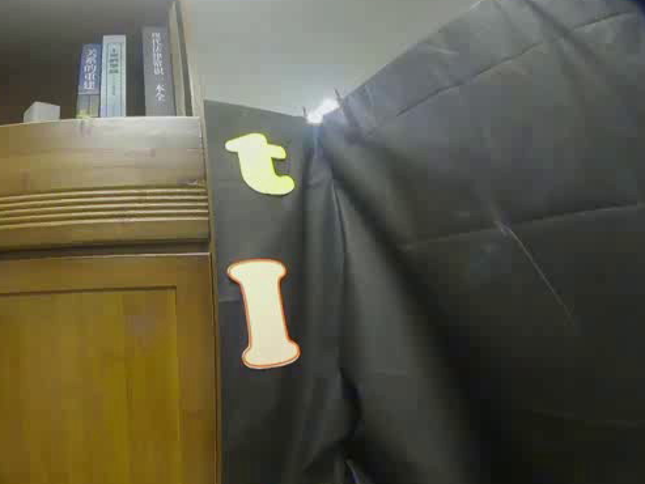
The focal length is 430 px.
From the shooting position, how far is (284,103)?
1.554 meters

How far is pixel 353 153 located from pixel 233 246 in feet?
1.601

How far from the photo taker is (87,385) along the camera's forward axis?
28.7 cm

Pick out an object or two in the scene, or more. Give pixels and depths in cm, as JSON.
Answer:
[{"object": "open top shelf stand books", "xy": [119, 75], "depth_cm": 51.1}]

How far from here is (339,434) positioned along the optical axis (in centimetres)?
105.7

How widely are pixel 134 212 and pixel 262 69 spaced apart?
1412 millimetres

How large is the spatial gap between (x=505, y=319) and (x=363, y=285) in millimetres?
432

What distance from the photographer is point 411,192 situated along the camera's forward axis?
1.065 meters

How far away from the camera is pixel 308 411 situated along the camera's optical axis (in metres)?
1.101

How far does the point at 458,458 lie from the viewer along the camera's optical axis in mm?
824

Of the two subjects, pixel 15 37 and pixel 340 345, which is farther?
pixel 340 345

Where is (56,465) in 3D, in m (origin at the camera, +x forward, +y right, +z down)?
(0.256, -0.217, 0.216)

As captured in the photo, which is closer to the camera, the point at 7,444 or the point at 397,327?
the point at 7,444

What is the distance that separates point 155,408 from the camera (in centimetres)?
30.7

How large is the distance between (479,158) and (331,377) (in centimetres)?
76.3

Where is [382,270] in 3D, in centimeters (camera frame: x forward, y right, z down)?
(112.1, 16.2, 7.7)

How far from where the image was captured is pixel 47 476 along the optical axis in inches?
9.78

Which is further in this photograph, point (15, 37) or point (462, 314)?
point (462, 314)
